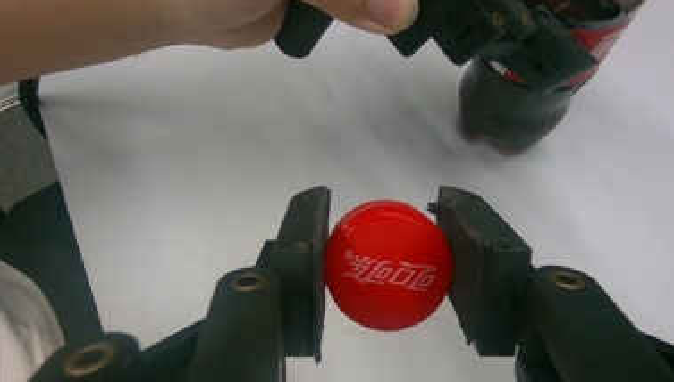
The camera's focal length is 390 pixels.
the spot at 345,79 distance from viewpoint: 0.290 m.
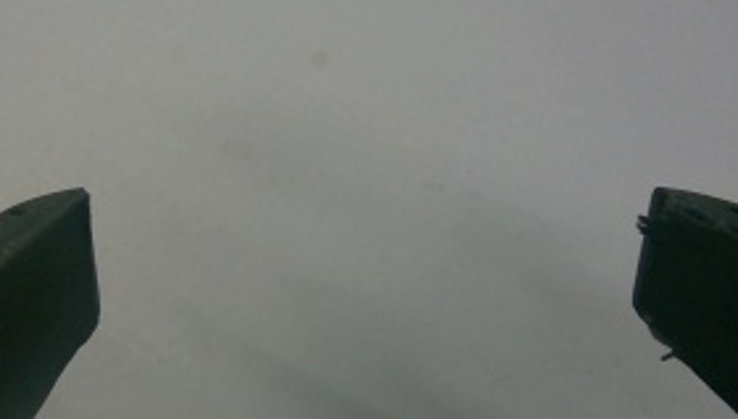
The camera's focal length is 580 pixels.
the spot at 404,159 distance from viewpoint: 0.171 m.
